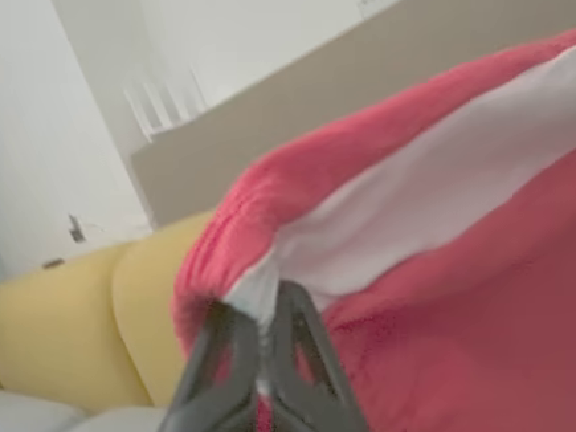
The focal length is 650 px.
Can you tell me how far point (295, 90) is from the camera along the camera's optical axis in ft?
4.285

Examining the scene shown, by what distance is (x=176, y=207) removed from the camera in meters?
1.760

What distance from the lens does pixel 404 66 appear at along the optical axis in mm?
1117

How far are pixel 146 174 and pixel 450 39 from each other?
1014mm

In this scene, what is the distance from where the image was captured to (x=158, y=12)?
6.362 ft

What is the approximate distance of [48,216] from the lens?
238.0cm

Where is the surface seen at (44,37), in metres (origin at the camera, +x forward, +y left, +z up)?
(1.898, 0.715, 0.523)

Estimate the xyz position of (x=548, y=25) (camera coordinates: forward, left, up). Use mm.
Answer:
(936, -365, 266)

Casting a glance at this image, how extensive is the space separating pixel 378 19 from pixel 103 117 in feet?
3.169

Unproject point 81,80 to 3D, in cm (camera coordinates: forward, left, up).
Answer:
(183.2, 58.4, 38.4)

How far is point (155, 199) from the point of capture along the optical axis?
1817mm

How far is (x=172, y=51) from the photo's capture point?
6.429ft

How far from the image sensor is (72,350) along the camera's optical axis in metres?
1.720

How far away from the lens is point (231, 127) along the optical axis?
1.481m
